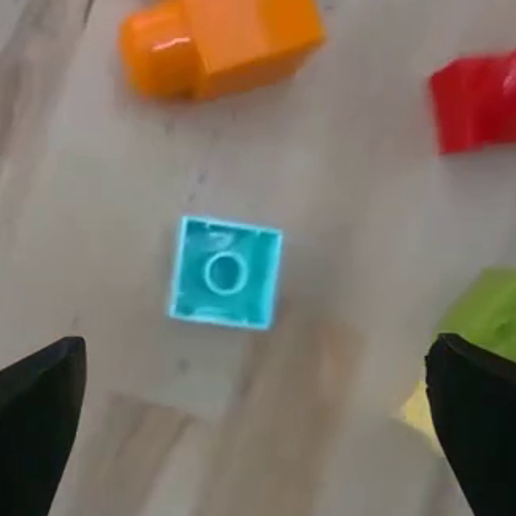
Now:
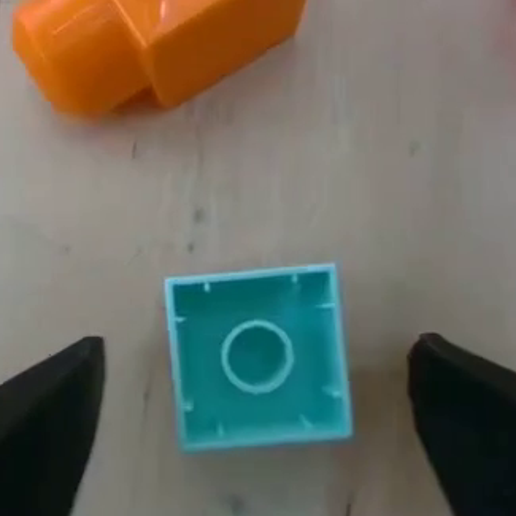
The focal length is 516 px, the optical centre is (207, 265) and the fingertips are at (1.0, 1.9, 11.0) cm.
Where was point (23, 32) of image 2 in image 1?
[131, 31]
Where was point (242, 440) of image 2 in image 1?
[204, 319]
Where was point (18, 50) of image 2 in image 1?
[123, 41]
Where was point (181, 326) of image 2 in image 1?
[186, 246]
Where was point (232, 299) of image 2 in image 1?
[218, 236]
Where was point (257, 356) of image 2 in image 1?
[224, 273]
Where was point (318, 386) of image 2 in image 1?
[254, 299]
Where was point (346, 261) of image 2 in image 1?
[288, 229]
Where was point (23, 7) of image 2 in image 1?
[134, 15]
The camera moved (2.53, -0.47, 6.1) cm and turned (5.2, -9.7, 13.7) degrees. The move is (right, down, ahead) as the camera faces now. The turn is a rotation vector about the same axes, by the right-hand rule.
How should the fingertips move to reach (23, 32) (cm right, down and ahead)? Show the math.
Same point in image 1: (131, 31)
Lens distortion: small
With the camera's turn undone = (131, 31) rotated by (-5.2, 9.7, -13.7) degrees = (174, 102)
Shift in x = 174 − 23 = 151 px
Pixels from centre = 174 − 207 = -33 px
Depth = (focal length × move right − pixels from centre × move ahead) / shift = (516 × 2.53 − (-33) × 6.1) / 151 = (1305.48 − (-201.3)) / 151 = 1506.78 / 151 = 10.0 cm
Right of the camera = (x − centre x) × depth / focal length = (23 − 207) × 10.0 / 516 = -3.6 cm
Down from the camera = (y − centre y) × depth / focal length = (32 − 265) × 10.0 / 516 = -4.5 cm
Offset = (right, down, depth) − fingertips = (-3.6, -4.5, 10.0) − (1.0, 1.9, 11.0) = (-4.6, -6.4, -1.0) cm
Between the fingers? no
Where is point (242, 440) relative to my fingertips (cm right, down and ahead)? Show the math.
Same point in image 1: (204, 319)
Lens distortion: small
With the camera's turn undone = (204, 319) rotated by (-5.2, 9.7, -13.7) degrees = (311, 356)
Shift in y = 356 − 440 = -84 px
Pixels from centre = 356 − 265 = 91 px
Depth = (focal length × move down − pixels from centre × move ahead) / shift = (516 × (-0.47) − 91 × 6.1) / (-84) = (-242.52 − 555.1) / (-84) = -797.62 / (-84) = 9.5 cm
Right of the camera = (x − centre x) × depth / focal length = (242 − 207) × 9.5 / 516 = 0.6 cm
Down from the camera = (y − centre y) × depth / focal length = (440 − 265) × 9.5 / 516 = 3.2 cm
Offset = (right, down, depth) − fingertips = (0.6, 3.2, 9.5) − (1.0, 1.9, 11.0) = (-0.4, 1.3, -1.5) cm
Between the fingers? yes
